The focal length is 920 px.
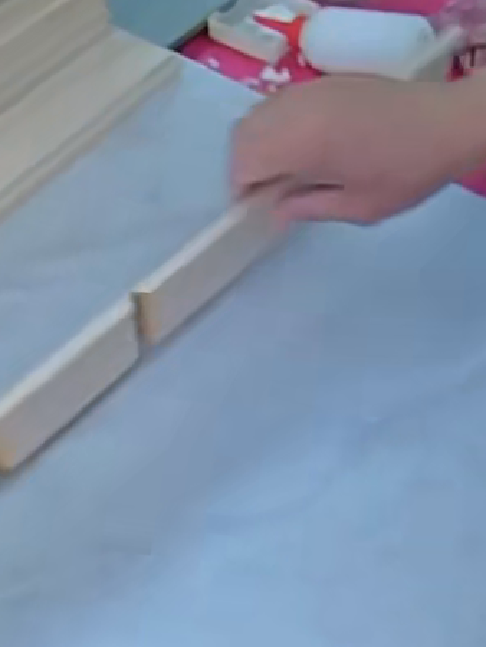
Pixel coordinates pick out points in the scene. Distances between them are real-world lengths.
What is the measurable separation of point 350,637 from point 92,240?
11.68 inches

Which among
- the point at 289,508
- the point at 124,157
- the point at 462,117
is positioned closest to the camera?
the point at 462,117

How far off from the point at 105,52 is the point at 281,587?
41.6cm

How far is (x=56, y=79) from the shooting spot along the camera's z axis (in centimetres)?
66.2

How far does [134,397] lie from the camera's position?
0.518 m

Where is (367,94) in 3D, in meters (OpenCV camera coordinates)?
(0.063, -0.117, 0.456)

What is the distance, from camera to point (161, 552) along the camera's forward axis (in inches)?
18.89

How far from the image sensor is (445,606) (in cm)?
46.6

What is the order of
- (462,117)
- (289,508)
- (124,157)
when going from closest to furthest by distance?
1. (462,117)
2. (289,508)
3. (124,157)

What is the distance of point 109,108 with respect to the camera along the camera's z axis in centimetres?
67.4

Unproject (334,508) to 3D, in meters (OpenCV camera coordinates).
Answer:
(0.048, 0.096, 0.496)

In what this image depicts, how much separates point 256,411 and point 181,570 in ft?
0.313

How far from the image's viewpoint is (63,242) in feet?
1.987

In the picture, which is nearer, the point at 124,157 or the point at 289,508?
the point at 289,508

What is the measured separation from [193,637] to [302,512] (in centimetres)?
8.3

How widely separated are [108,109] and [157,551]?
337 millimetres

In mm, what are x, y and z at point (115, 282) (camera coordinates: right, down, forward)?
(-82, -27, 600)

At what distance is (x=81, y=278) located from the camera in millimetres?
594

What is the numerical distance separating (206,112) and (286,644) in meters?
0.393

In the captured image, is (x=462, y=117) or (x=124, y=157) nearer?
(x=462, y=117)

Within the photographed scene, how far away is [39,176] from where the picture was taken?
2.053 feet

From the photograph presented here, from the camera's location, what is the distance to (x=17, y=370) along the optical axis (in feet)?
1.862
